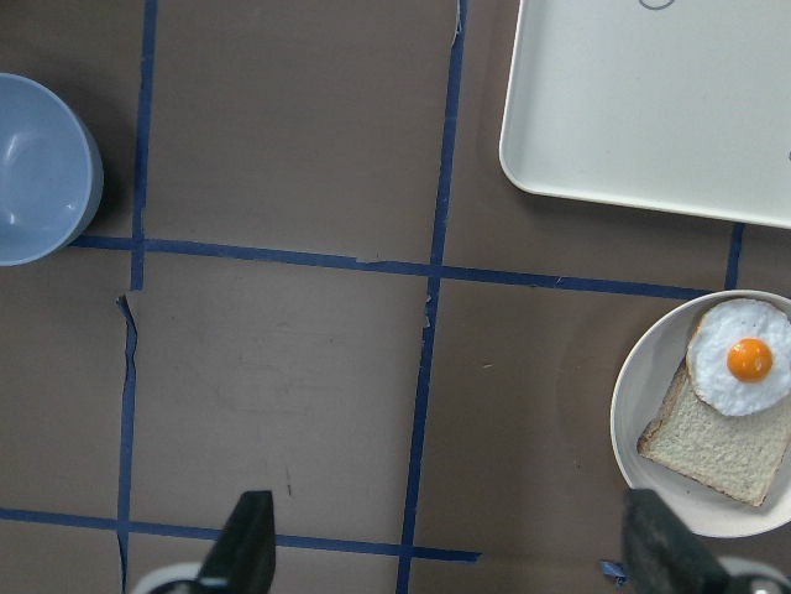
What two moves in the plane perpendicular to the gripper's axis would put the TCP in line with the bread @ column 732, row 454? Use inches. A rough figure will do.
Right 10 in, down 4 in.
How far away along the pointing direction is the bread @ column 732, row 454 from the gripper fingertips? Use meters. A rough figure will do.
0.29 m.
